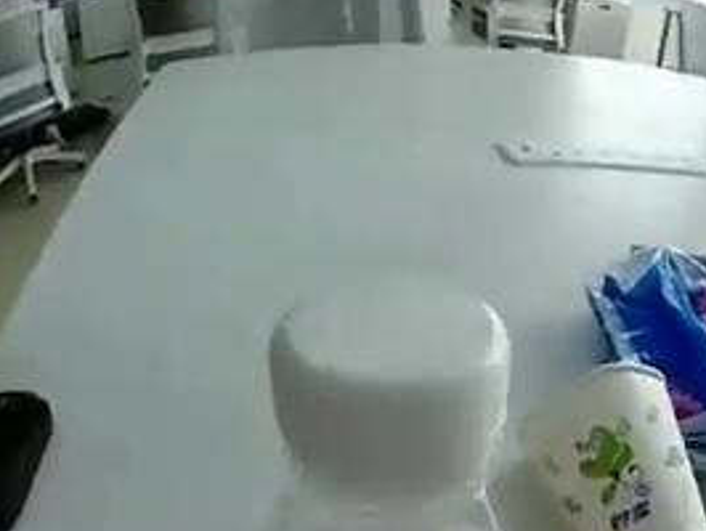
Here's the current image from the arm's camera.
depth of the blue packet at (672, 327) It's 11.1 inches away.
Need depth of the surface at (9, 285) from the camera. It's about 68.8 inches away.
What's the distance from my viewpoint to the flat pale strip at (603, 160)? 22.6 inches from the camera.
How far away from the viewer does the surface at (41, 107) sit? Estimated at 86.1 inches.
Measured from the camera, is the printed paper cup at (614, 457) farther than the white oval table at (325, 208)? nope
